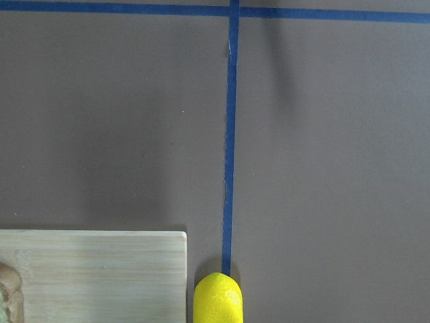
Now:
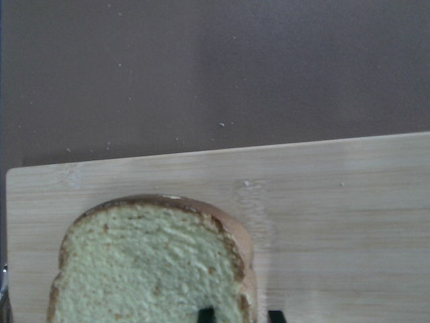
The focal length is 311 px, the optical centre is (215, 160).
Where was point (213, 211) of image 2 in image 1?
out of view
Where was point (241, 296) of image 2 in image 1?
[7, 308]
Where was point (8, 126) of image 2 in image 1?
out of view
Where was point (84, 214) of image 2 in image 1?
out of view
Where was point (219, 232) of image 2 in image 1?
out of view
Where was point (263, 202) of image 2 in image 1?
[28, 261]
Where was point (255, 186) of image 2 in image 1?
[25, 253]
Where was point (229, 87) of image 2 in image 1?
[18, 194]
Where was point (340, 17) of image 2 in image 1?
[79, 166]
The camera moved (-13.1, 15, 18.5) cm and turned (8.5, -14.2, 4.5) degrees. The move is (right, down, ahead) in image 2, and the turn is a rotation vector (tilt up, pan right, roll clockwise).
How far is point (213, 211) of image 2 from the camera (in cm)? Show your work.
Same point in image 1: out of view, so can't triangulate
Depth by eye ≈ 16.3 cm
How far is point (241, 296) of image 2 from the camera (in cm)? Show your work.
Same point in image 1: (7, 308)
Lens distortion: small
Without the rotation = (7, 308) rotated by (-8.5, 14.2, -4.5) degrees = (105, 360)
Disparity in x = 105 − 241 = -136 px
Pixels from centre = 105 − 215 = -110 px
Depth = (focal length × move right − pixels from centre × move ahead) / disparity = (311 × (-13.1) − (-110) × 18.5) / (-136) = (-4074.1 − (-2035)) / (-136) = -2039.1 / (-136) = 15.0 cm
